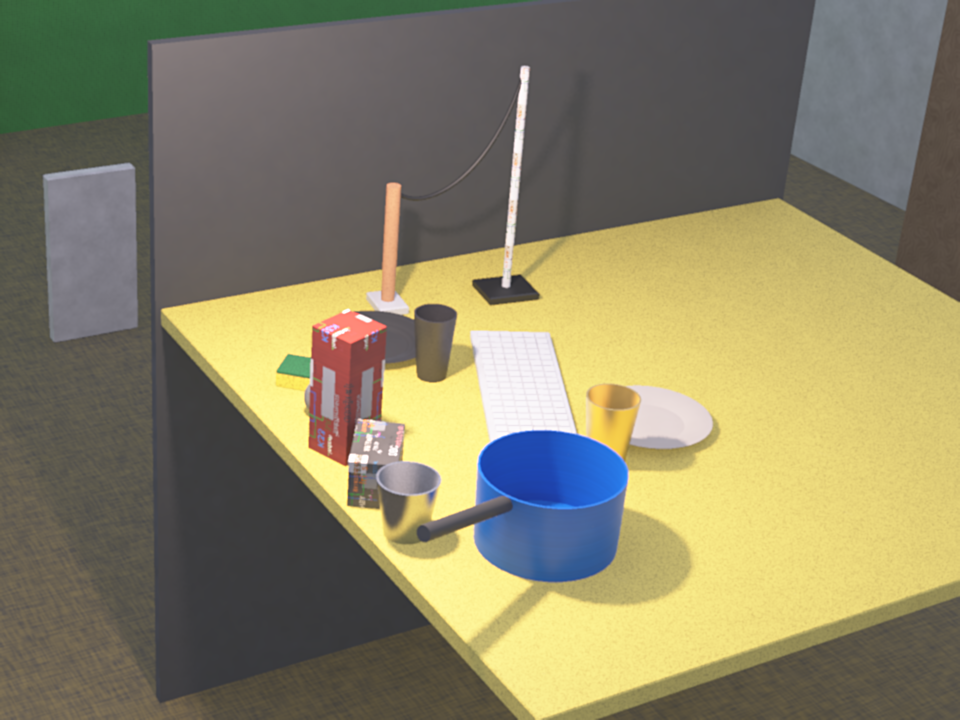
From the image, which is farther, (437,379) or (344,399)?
(437,379)

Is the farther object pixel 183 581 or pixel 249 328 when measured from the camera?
pixel 183 581

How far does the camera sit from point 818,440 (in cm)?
270.4

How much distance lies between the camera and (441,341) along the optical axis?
8.973 feet

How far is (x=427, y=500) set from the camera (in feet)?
7.675

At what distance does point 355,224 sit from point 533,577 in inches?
36.99

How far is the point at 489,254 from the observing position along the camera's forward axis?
3.216m

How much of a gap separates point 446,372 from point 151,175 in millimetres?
561

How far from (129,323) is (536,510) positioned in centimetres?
253.1

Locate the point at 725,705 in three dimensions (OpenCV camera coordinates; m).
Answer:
(0.469, 0.659, 3.417)

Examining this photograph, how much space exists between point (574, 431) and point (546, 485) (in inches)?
7.40

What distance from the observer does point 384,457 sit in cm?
242.7

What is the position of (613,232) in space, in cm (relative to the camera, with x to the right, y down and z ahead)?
(24.9, -23.8, 334.5)

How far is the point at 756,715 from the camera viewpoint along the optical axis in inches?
133.74

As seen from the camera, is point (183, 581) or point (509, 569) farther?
point (183, 581)

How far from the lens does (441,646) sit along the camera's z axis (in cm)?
351.5

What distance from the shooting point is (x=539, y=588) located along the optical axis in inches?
90.82
